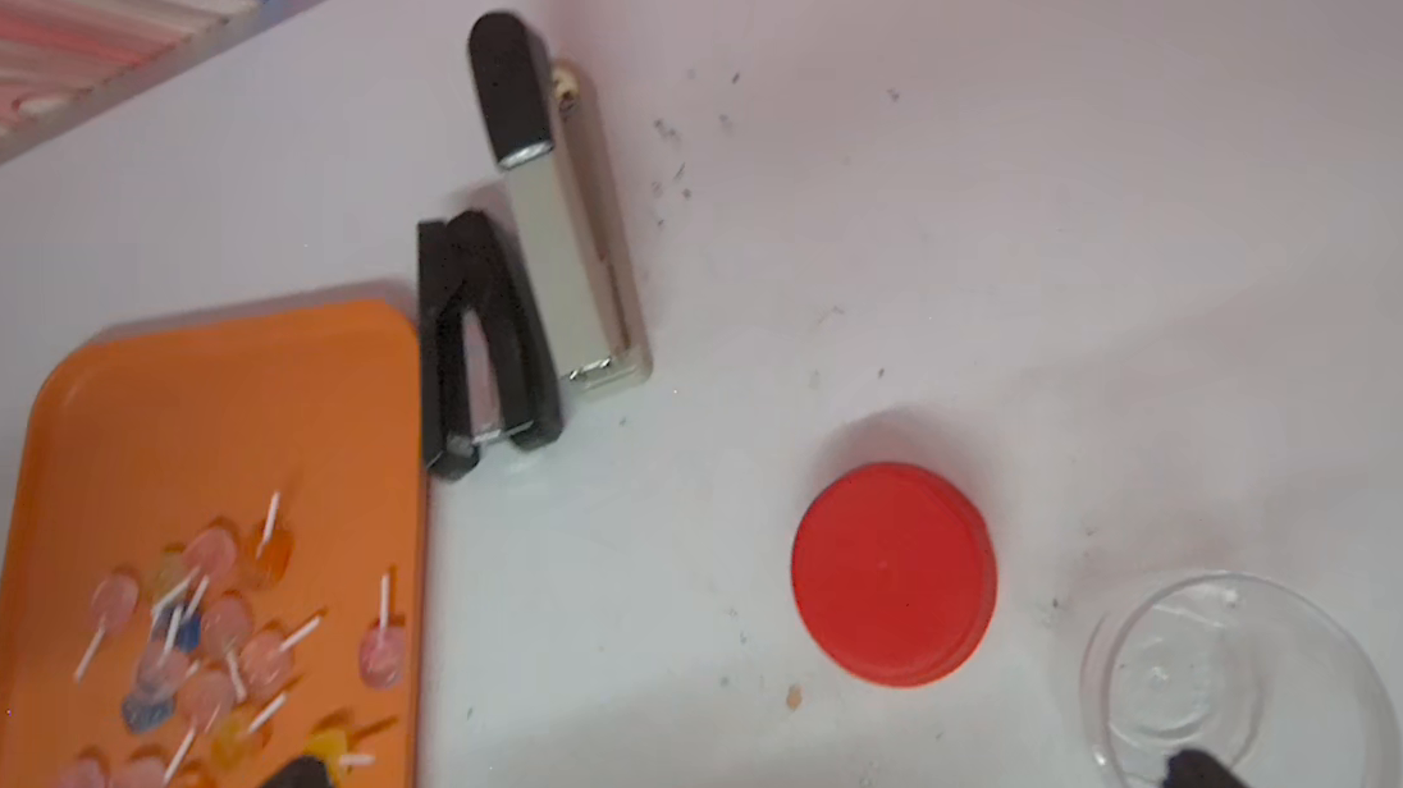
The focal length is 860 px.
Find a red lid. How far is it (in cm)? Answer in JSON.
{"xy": [892, 546], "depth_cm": 29.6}
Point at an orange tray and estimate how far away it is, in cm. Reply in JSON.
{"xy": [201, 418], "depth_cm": 41.9}
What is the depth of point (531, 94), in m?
0.354
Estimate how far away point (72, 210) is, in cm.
48.3
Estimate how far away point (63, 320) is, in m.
0.464
